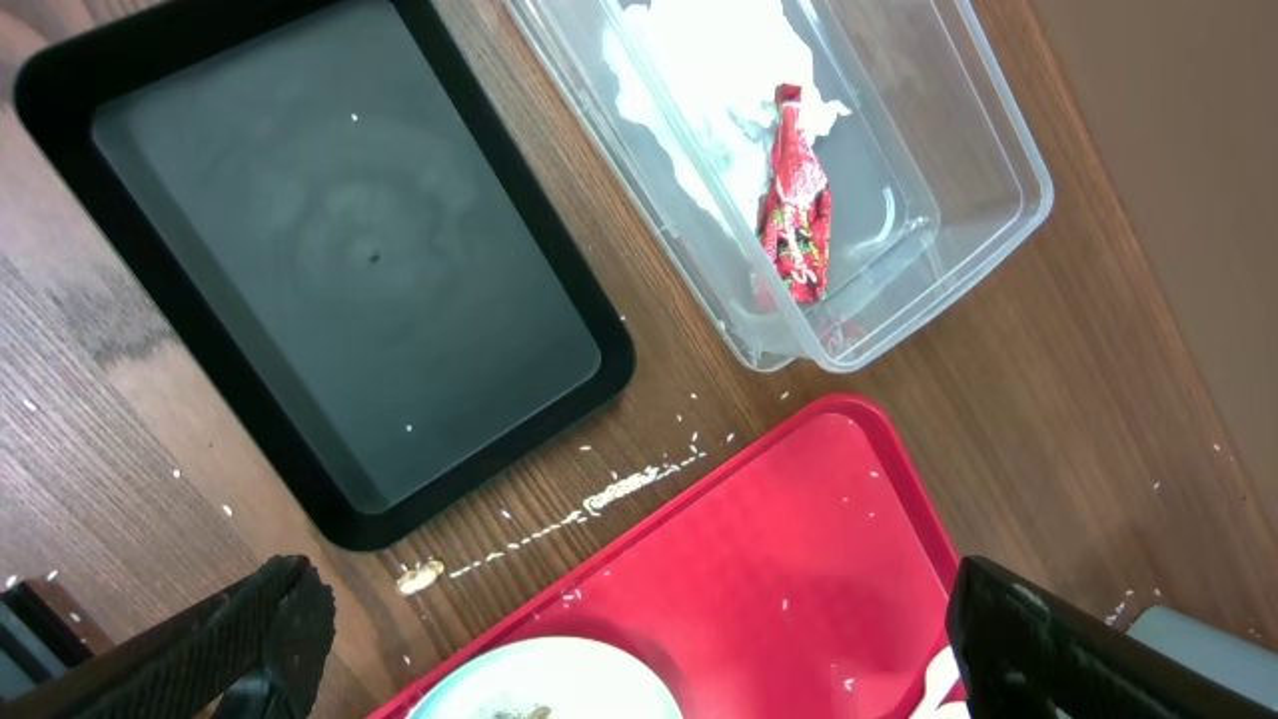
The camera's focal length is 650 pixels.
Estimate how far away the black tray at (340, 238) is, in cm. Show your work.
Physical size ≈ 20.2 cm
Opposite edges: (175, 324), (495, 114)
Size in the image = √((495 − 175)² + (324 − 114)²) = 383 px
Distance = focal length × physical size ÷ size in the image = 650 × 20.2 ÷ 383 = 34.3 cm
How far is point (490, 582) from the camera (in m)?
0.38
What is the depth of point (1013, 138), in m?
0.37
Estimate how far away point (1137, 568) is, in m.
0.53
